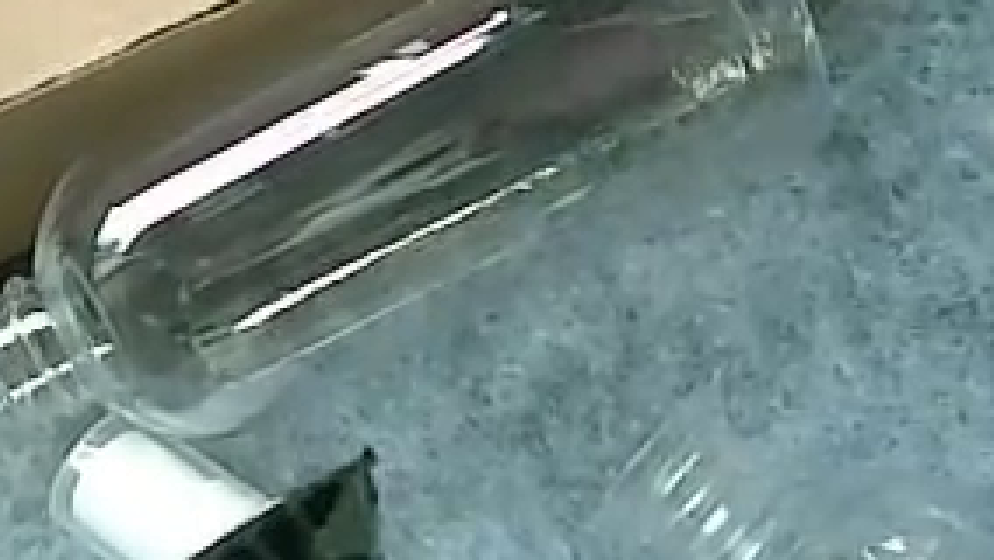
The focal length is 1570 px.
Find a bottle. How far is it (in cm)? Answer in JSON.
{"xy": [204, 260], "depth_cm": 18.7}
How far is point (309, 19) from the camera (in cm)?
19.1
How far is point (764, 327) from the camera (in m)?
0.204
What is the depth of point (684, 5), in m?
0.187
